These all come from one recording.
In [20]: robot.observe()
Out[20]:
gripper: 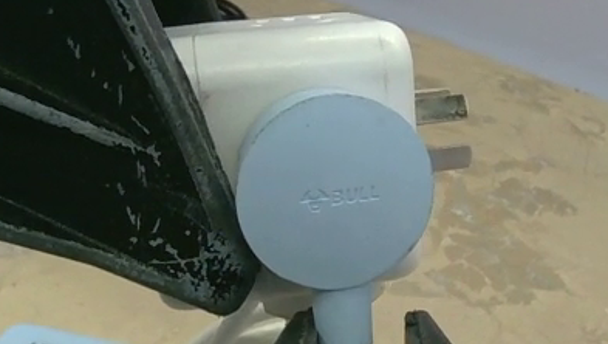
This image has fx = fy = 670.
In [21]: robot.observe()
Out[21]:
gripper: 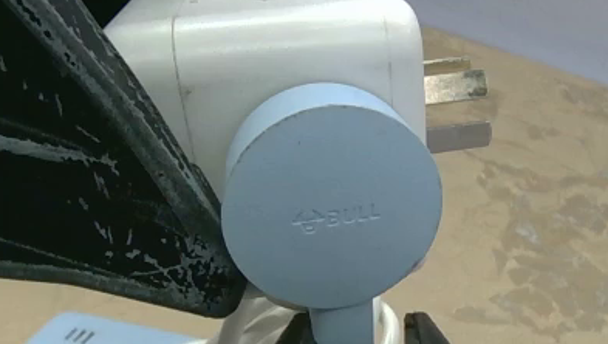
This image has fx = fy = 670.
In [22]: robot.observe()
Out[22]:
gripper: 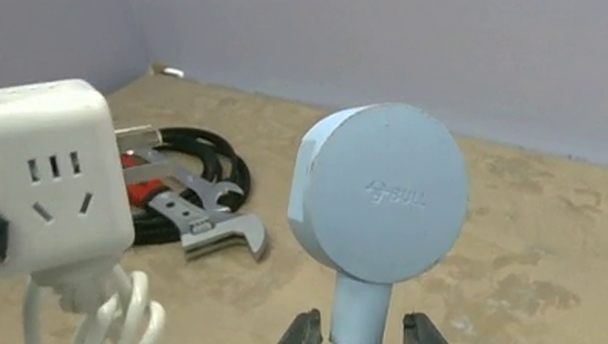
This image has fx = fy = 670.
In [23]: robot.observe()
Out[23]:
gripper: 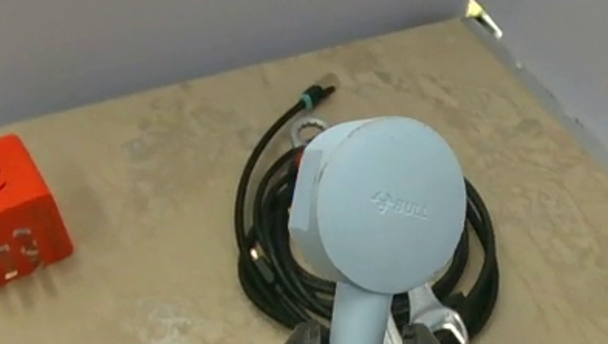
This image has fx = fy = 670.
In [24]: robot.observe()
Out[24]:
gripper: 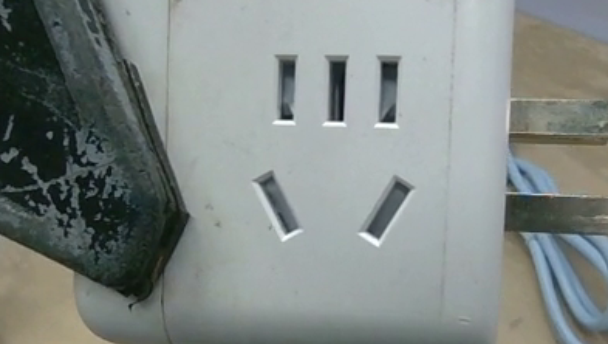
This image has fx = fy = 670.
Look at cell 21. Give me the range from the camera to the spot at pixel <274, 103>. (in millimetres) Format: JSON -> {"value_mm": 116}
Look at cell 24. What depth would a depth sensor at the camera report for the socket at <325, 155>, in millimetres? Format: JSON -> {"value_mm": 86}
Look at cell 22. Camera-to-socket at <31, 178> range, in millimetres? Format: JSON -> {"value_mm": 223}
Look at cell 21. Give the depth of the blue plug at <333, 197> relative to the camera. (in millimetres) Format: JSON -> {"value_mm": 110}
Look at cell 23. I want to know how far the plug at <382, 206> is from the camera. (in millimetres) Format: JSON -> {"value_mm": 131}
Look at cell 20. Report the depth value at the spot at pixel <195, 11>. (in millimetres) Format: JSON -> {"value_mm": 180}
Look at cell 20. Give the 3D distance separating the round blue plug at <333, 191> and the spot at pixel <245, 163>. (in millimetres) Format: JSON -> {"value_mm": 16}
